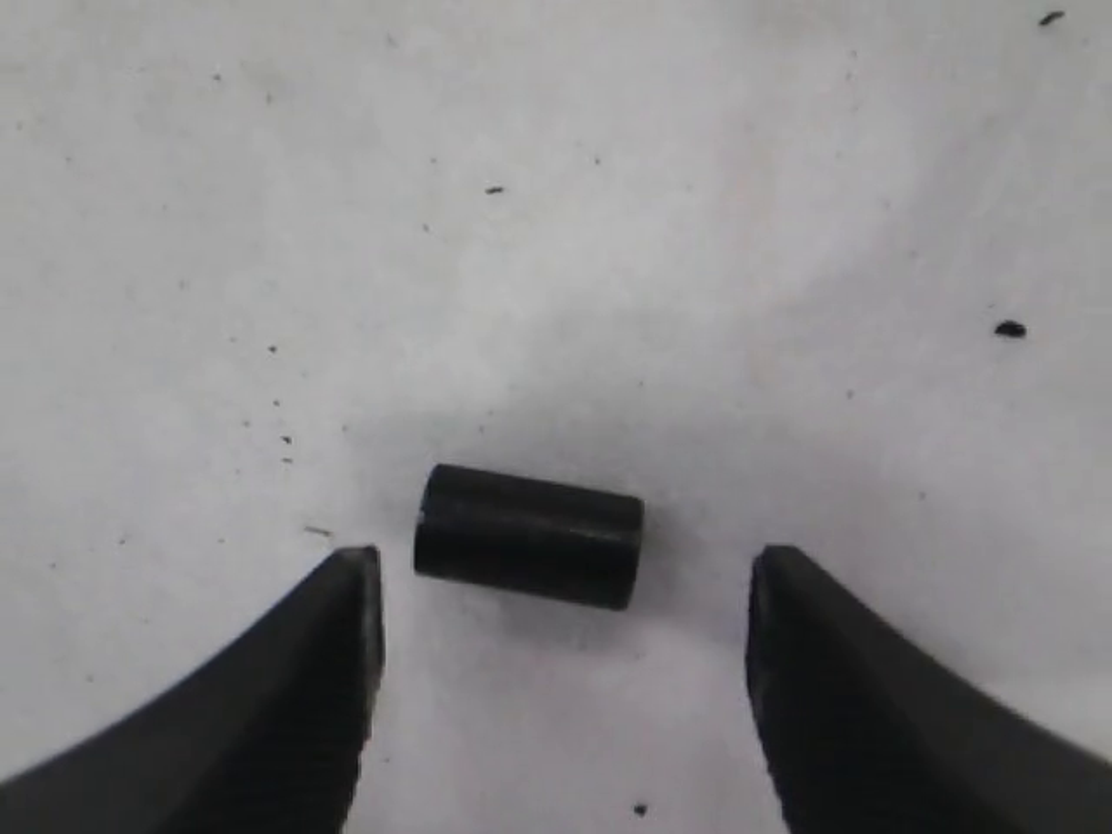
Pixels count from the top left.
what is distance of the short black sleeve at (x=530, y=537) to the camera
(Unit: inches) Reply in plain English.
From where the picture was taken, the short black sleeve at (x=530, y=537) is about 5.2 inches away.
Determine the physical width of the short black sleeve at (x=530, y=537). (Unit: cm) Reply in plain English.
The true width of the short black sleeve at (x=530, y=537) is 1.8 centimeters.
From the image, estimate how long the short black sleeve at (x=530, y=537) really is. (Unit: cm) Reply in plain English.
The physical length of the short black sleeve at (x=530, y=537) comes to roughly 3.5 centimeters.
